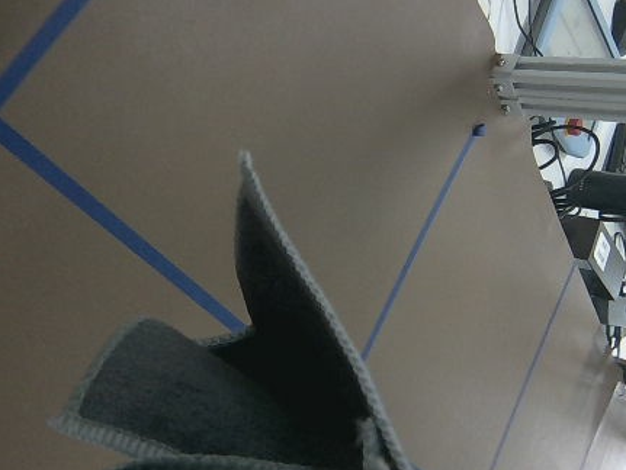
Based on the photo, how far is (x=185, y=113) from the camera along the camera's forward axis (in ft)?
1.390

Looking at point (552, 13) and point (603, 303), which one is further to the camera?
point (603, 303)

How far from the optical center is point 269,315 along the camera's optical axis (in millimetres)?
180

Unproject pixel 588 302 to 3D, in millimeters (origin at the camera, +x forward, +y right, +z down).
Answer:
(1108, 447, 109)

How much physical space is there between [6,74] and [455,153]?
0.465 m

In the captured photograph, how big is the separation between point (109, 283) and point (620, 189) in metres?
1.013

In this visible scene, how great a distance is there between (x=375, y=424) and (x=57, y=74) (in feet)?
0.947

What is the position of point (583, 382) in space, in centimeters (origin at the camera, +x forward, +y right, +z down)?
(115.9, 45.6, 24.9)

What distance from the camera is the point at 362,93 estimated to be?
1.825 ft

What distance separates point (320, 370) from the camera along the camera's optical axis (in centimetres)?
16.7

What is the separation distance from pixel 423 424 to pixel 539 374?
321 millimetres

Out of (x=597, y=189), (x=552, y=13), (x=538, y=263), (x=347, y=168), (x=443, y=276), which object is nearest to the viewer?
(x=347, y=168)

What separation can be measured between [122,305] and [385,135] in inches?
11.22

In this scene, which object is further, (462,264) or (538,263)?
(538,263)

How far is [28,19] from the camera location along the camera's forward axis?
0.337 m

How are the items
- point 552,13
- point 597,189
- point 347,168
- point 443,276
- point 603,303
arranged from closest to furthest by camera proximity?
1. point 347,168
2. point 443,276
3. point 552,13
4. point 597,189
5. point 603,303

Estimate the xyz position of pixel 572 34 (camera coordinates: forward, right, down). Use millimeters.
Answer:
(1058, 408, -316)

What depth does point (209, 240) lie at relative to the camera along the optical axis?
0.460 meters

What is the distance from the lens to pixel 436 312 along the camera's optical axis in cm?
72.3

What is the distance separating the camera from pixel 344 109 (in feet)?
1.784

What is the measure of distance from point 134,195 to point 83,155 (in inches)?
1.65

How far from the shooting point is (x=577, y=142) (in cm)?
113.9

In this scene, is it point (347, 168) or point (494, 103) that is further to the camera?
point (494, 103)
